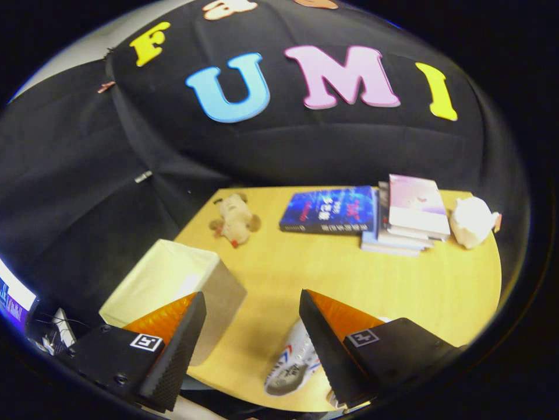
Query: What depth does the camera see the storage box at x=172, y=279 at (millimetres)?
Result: 417 millimetres
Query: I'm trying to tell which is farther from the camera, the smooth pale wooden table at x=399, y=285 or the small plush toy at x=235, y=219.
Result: The small plush toy
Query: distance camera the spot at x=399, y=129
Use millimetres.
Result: 514 millimetres
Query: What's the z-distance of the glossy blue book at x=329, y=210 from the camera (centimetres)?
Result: 52.0 centimetres
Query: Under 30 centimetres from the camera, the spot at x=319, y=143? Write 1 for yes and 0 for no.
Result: 0
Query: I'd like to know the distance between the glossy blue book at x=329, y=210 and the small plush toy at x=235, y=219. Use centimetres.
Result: 28.3 centimetres
